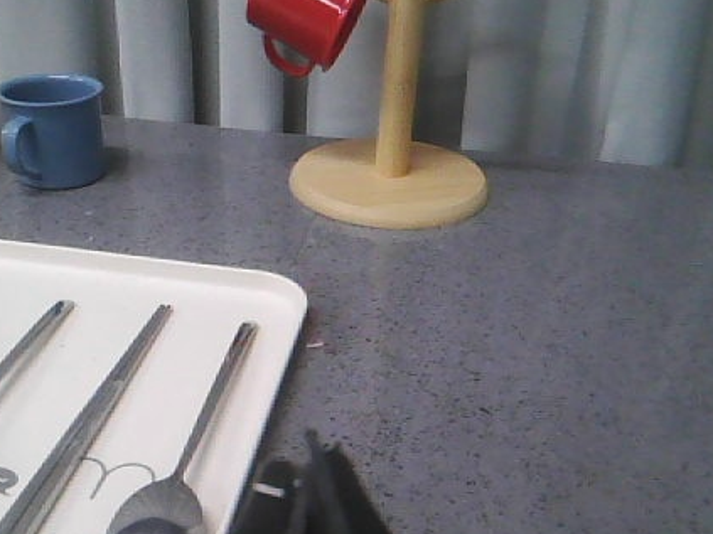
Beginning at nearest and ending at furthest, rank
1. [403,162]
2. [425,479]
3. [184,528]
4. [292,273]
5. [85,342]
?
[184,528] < [425,479] < [85,342] < [292,273] < [403,162]

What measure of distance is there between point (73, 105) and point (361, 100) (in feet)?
0.813

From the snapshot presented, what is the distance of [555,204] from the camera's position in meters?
0.624

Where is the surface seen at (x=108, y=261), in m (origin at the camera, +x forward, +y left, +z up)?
(0.488, 0.148, 0.003)

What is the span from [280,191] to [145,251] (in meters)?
0.132

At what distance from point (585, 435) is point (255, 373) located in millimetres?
160

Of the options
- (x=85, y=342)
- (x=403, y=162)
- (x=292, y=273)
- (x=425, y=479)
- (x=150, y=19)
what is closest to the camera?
(x=425, y=479)

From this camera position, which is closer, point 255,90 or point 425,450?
point 425,450

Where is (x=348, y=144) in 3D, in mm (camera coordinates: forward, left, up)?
(675, 7, 99)

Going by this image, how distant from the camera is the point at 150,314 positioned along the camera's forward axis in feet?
1.497

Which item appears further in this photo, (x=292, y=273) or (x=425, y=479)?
(x=292, y=273)

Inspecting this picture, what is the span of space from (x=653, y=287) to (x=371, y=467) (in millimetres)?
247

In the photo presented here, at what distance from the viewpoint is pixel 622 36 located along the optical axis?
26.35 inches

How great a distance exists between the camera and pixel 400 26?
57.2 cm

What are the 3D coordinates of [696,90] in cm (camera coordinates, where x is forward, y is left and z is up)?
(68.9, -26.7, 13.9)

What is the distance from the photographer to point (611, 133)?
27.59 inches

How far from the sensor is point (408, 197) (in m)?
0.590

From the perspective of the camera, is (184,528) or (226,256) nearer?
(184,528)

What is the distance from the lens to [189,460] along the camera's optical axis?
0.345m

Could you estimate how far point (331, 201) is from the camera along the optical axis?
58.3cm

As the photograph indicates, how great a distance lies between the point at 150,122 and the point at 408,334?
1.275 ft

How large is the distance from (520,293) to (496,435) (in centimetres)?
13.6

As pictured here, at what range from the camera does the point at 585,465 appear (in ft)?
1.228
